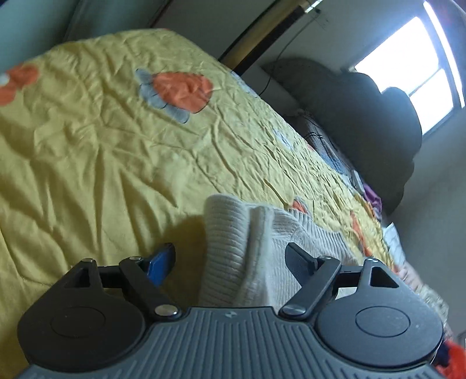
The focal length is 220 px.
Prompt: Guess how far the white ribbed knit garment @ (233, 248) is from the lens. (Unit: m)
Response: 0.139

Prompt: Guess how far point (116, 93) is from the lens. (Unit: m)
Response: 0.191

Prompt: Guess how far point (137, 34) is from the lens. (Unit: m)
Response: 0.309

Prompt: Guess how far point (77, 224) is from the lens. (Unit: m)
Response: 0.109

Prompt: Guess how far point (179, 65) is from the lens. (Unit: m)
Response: 0.346

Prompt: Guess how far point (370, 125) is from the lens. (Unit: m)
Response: 1.371

